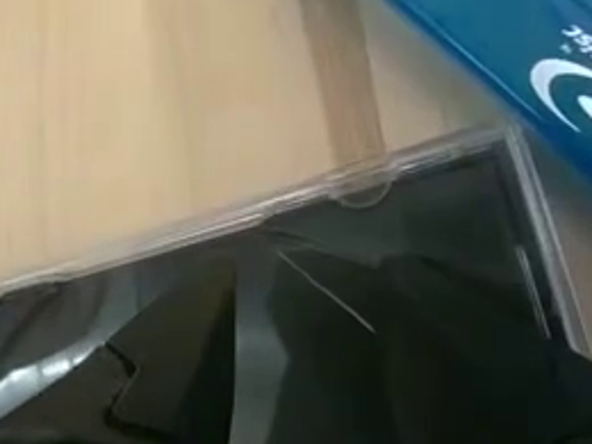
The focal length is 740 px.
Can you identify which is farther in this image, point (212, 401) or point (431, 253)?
point (431, 253)

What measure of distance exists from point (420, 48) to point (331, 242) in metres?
0.034

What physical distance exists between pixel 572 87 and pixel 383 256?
0.035 meters

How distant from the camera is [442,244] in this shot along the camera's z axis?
11.0 centimetres

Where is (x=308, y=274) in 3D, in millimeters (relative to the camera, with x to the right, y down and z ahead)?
(2, 8, 117)

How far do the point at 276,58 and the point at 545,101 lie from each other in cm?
5.0

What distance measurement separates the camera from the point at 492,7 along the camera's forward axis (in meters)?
0.099

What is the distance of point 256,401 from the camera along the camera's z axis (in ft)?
0.388

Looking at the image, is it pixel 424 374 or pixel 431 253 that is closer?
pixel 424 374

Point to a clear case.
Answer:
[249, 299]

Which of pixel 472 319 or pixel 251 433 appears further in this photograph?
pixel 251 433

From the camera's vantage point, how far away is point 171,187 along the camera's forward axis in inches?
5.22

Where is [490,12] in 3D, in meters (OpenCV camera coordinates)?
(0.026, -0.028, 0.099)

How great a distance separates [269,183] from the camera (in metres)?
0.125

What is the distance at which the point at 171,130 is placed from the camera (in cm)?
13.5

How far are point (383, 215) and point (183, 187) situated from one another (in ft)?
0.125

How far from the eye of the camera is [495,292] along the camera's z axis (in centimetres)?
10.6

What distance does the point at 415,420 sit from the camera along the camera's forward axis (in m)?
0.094
